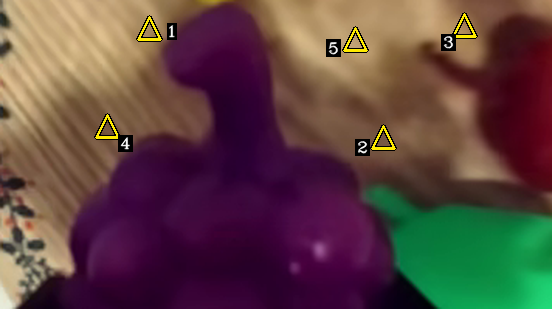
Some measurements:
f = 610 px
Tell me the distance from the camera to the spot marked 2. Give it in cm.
The depth at the spot marked 2 is 19.6 centimeters.

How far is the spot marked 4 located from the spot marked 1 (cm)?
The spot marked 4 and the spot marked 1 sit about 3.6 centimeters from each other.

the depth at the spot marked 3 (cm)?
Looking through the camera, the spot marked 3 is about 18.5 centimeters away.

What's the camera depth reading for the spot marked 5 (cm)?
From where the picture was taken, the spot marked 5 is about 18.9 centimeters away.

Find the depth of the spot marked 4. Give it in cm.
The depth of the spot marked 4 is 20.0 centimeters.

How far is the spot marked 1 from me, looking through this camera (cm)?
In this image, the depth of the spot marked 1 is roughly 19.2 centimeters.

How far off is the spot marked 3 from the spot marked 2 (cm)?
Measured point to point, the spot marked 2 and the spot marked 3 are 4.5 centimeters apart.

